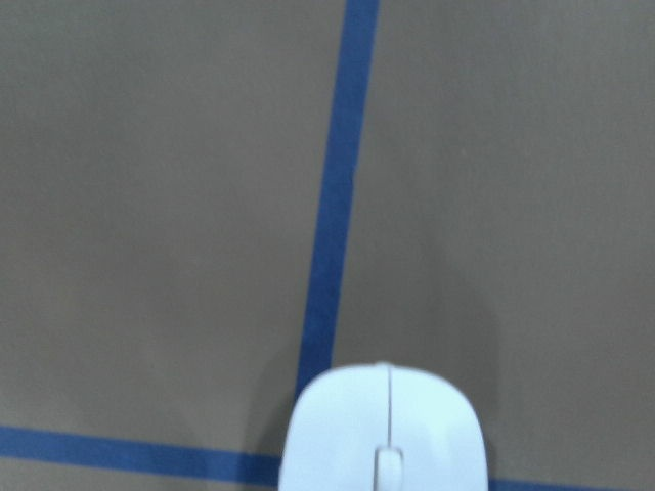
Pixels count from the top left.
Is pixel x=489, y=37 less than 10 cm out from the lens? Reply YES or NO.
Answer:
NO
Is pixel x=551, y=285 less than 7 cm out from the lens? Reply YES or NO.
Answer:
NO
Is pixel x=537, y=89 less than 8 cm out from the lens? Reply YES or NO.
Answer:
NO
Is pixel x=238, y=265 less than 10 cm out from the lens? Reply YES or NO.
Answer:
NO
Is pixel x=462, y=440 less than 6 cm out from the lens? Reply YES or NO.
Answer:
NO
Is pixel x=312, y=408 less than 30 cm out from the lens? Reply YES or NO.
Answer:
YES
